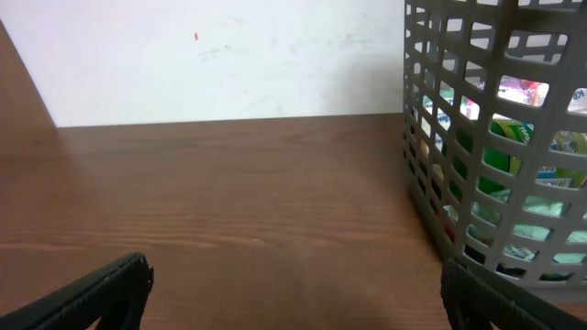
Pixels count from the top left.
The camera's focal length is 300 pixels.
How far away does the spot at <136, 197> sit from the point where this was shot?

16.4 in

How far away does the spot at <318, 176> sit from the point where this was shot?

17.0 in

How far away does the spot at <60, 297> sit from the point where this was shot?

2.6 in

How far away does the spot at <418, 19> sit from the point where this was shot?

10.5 in

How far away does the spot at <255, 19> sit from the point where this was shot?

20.8 in

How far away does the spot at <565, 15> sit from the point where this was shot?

5.0 in

